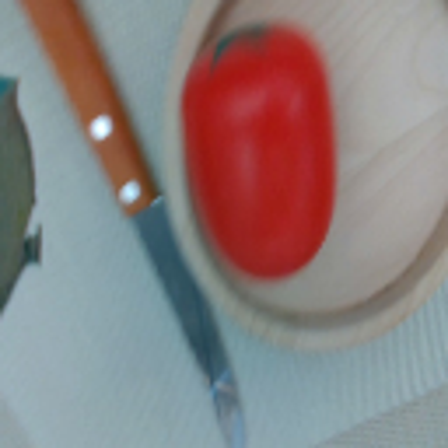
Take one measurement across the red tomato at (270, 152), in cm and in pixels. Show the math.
Physical size: about 5.1 cm
Edge pixels: (186, 158), (329, 148)
Apparent size = sqrt((329 - 186)^2 + (158 - 148)^2) = 143 px
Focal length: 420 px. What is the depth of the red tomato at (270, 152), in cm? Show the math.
Distance = focal length * physical size / apparent size = 420 * 5.1 / 143 = 15.0 cm
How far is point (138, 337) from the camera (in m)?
0.208
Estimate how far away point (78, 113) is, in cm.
17.0
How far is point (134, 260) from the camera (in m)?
0.196
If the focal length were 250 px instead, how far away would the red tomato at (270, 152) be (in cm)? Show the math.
Distance = focal length * physical size / apparent size = 250 * 5.1 / 143 = 8.9 cm
